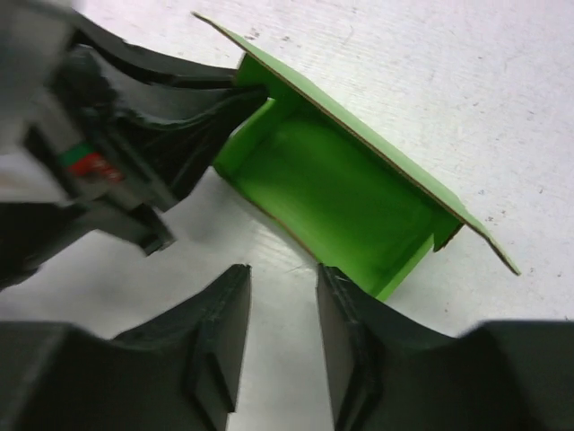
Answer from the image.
distance camera the surface at x=364, y=195
Answer in inches.
=> 9.0
What's the distance to the surface at x=295, y=291 from the camera position in inches?
=> 8.5
how far is it the surface at x=102, y=280 to the surface at x=364, y=195
Answer in inches.
=> 7.0
Estimate the real-world distance between the surface at x=103, y=138 and the surface at x=251, y=136. Answer in inches.
=> 5.3
Can you tell how far the surface at x=102, y=280 is from the camera in inches?
=> 8.9
From this vantage point, how far off is the surface at x=251, y=136 in inches?
=> 8.8
